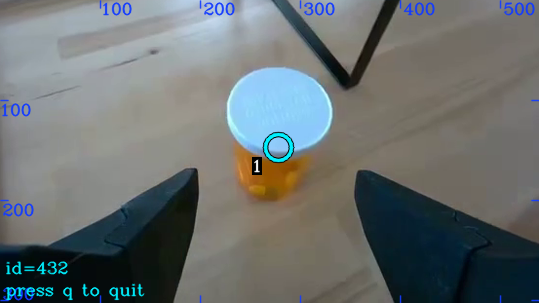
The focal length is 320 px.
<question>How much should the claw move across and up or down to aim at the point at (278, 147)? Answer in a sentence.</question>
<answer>Adjust 0.1 cm to the left and 0.6 cm up.</answer>
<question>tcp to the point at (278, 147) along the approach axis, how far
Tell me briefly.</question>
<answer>Approx. 1.8 cm.</answer>
